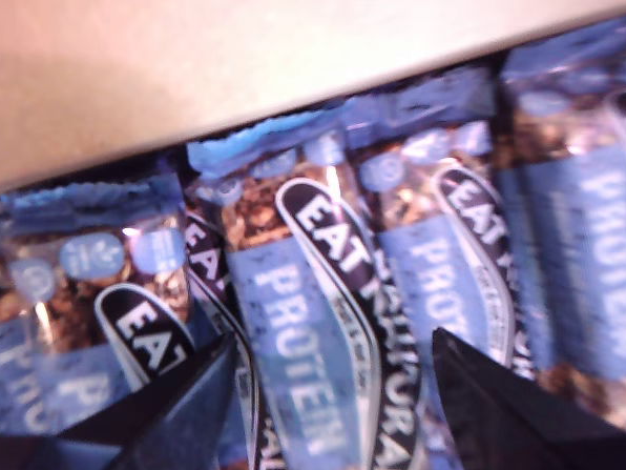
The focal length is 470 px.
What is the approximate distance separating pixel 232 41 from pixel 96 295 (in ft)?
0.227

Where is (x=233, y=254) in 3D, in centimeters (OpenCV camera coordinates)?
(-2.0, 0.5, 12.2)

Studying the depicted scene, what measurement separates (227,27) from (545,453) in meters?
0.084

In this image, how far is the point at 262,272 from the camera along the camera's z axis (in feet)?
0.398

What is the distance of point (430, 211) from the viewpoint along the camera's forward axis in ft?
0.464

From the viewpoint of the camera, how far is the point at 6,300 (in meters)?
0.119

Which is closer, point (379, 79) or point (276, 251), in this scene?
point (379, 79)

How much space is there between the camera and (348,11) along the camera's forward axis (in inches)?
2.95

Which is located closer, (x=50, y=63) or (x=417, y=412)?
(x=50, y=63)

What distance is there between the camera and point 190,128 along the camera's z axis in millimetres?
80

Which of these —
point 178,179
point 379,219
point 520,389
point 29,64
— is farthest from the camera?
point 379,219

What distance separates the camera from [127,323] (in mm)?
114

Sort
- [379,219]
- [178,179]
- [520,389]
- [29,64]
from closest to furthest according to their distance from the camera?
[29,64]
[520,389]
[178,179]
[379,219]

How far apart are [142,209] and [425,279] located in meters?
0.083

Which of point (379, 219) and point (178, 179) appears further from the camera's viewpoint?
point (379, 219)

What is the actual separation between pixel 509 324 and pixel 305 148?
0.281 feet

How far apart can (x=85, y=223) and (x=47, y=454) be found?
0.208ft

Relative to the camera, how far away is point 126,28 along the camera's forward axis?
70 mm

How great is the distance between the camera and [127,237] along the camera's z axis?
113 millimetres

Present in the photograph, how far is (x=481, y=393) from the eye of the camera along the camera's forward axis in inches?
3.87

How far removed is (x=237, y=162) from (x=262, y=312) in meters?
0.039

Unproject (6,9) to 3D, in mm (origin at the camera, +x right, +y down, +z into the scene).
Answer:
(-41, -30, 65)

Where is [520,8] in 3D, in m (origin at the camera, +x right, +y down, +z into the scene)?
(0.035, -0.038, 0.081)
